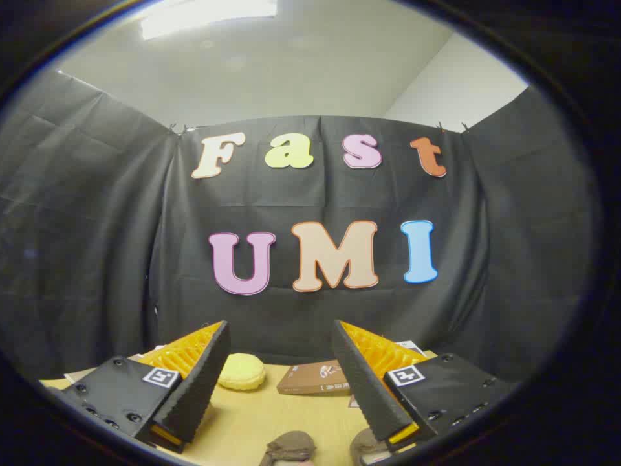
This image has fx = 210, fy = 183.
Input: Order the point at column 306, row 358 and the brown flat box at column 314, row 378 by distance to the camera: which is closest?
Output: the brown flat box at column 314, row 378
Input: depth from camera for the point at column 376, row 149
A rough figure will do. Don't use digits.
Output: ninety-eight centimetres
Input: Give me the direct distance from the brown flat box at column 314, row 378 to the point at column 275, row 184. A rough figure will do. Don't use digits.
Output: ninety-two centimetres
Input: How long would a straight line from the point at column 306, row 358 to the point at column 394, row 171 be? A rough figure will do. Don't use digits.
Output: one hundred six centimetres
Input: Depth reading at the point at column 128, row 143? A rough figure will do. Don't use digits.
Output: sixty-nine centimetres
